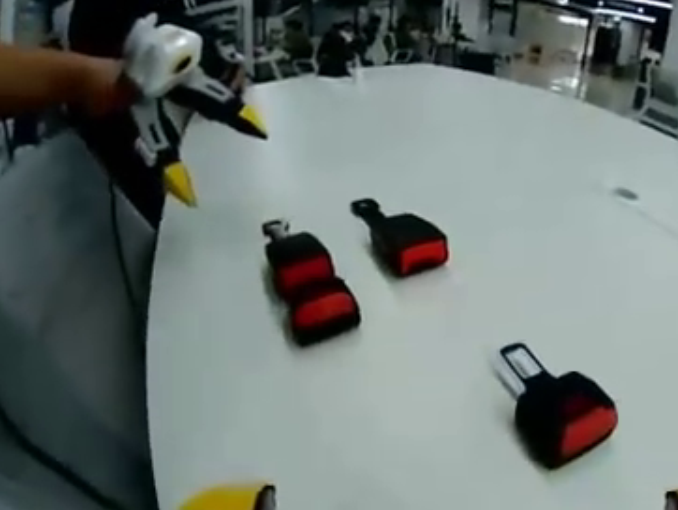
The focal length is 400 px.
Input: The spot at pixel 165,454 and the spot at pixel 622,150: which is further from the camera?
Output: the spot at pixel 622,150
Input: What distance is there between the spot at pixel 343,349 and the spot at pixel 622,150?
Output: 0.720 meters
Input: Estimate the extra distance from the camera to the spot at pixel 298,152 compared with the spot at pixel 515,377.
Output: 0.438 meters
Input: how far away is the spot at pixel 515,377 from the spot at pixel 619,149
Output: 0.679 meters
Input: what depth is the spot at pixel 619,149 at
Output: 0.643 meters
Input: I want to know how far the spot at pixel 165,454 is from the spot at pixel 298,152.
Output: 0.537 meters
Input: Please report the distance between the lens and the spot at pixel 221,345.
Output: 0.293 meters
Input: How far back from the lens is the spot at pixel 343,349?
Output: 0.273 meters
